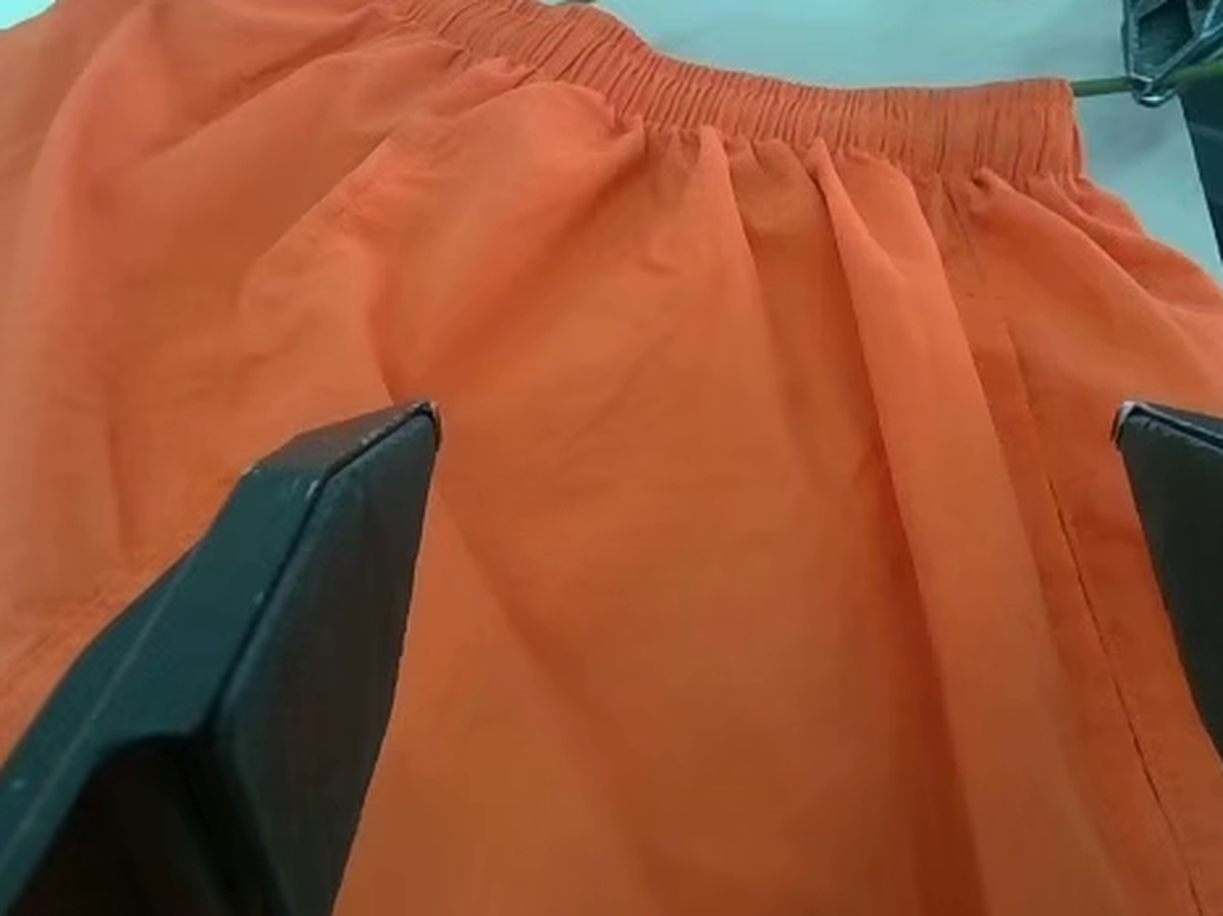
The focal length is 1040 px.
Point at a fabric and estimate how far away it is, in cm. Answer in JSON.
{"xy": [793, 657], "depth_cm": 15.4}
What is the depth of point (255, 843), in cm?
6.3
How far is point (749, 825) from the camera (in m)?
0.139
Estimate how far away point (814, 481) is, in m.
0.178
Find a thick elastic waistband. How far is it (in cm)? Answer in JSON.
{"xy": [1014, 127], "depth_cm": 25.2}
